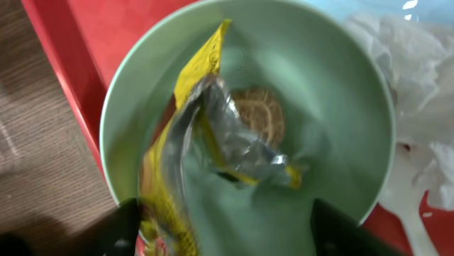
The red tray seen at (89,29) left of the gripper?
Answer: Yes
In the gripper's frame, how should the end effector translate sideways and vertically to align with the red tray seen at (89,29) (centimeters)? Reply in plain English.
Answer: To center the red tray seen at (89,29) on the tool axis, the gripper moves 7.8 centimeters to the left and 6.6 centimeters up.
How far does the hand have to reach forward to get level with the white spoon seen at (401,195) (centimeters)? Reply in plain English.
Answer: Looking down the gripper's axis, the fingertips are behind the white spoon seen at (401,195) by 4.6 centimeters.
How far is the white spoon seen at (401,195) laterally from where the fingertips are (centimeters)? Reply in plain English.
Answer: Measured sideways from the fingers, the position of the white spoon seen at (401,195) is 11.7 centimeters to the right.
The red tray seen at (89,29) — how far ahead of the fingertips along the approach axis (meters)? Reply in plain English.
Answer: The forward offset of the red tray seen at (89,29) from the gripper's fingertips along the gripper's axis is 0.069 meters.
